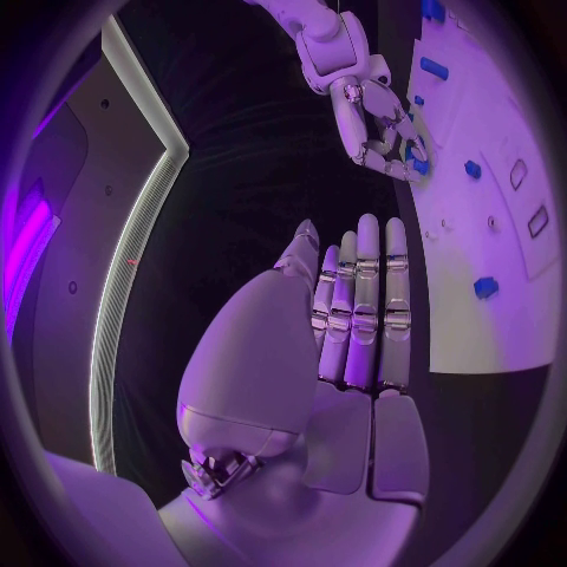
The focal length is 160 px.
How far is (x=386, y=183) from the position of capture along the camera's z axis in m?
0.653

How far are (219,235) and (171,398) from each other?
783mm

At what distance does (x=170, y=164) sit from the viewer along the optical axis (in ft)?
3.567

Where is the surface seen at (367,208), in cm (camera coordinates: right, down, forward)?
(36.8, -27.5, 65.0)

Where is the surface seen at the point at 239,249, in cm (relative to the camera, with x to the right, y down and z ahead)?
(-23.4, -13.4, 76.4)

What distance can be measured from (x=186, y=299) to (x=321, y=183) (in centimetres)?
86.9

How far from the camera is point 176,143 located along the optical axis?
3.537ft

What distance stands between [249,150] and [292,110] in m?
0.402

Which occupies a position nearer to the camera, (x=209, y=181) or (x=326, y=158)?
(x=326, y=158)

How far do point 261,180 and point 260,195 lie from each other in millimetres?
100

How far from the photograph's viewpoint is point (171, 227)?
3.222 feet

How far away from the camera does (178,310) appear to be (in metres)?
0.773

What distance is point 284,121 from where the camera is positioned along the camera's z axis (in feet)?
3.116

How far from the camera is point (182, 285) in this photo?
80.9 centimetres

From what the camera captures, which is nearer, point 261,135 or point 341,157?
point 341,157

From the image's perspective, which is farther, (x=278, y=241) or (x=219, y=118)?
(x=219, y=118)

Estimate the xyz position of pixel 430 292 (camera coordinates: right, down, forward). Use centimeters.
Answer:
(21.7, 1.0, 18.6)

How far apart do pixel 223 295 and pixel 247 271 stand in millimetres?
148

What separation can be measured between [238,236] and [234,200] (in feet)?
0.741

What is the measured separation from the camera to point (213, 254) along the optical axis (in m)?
0.801

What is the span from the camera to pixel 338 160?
2.489ft
